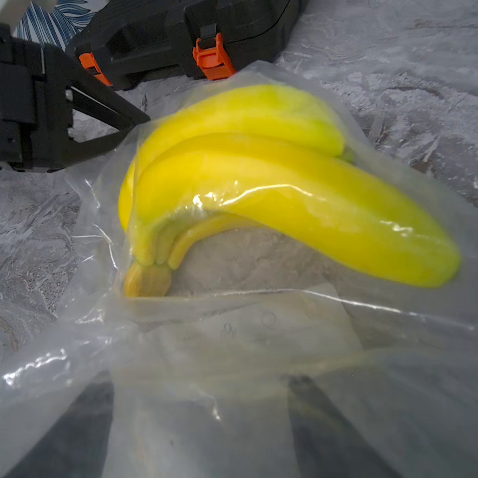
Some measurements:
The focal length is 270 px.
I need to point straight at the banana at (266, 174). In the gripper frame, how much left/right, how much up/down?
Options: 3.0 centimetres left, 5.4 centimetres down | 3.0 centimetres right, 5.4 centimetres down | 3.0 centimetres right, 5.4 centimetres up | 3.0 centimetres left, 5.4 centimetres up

3.0 centimetres right, 5.4 centimetres up

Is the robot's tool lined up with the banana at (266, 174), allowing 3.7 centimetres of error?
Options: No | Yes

No

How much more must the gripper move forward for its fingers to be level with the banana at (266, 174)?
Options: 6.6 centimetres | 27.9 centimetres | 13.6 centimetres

6.6 centimetres

